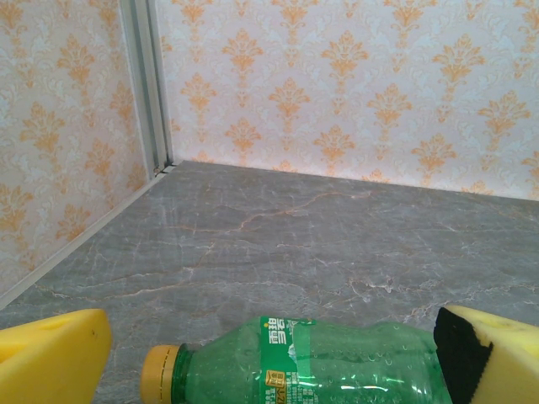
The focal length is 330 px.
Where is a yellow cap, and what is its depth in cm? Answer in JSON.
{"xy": [156, 378], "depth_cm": 16.5}
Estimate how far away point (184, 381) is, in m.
0.17
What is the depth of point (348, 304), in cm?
26.7
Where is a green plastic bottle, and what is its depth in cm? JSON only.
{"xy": [272, 361], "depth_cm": 15.6}
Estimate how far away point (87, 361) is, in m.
0.09
